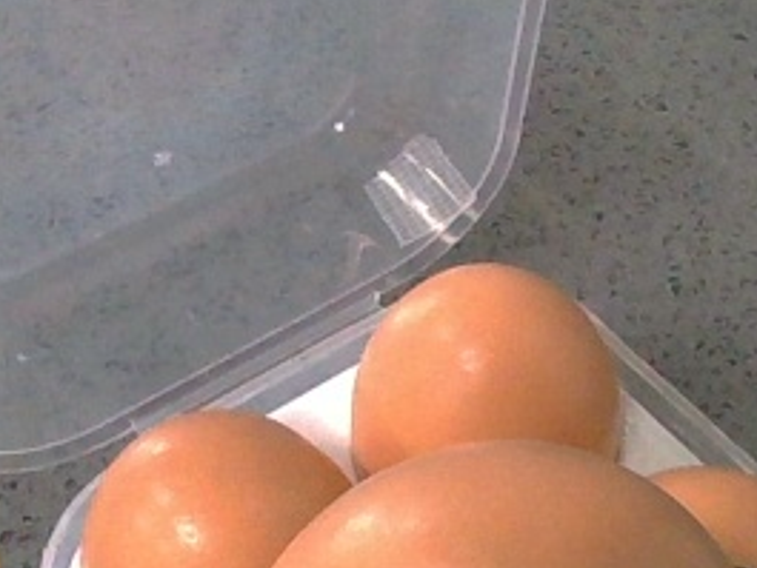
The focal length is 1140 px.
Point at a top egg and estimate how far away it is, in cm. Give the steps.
Pixel: (487, 355)
Endpoints: (358, 372), (609, 355)
Size in pixels = √((609 − 358)² + (372 − 355)²) = 252 px
Physical size ≈ 3.8 cm
Distance from the camera = focal length × physical size ÷ size in pixels = 1140 × 3.8 ÷ 252 = 17.2 cm
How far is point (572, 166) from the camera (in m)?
0.28
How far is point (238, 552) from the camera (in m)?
0.14
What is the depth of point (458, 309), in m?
0.17
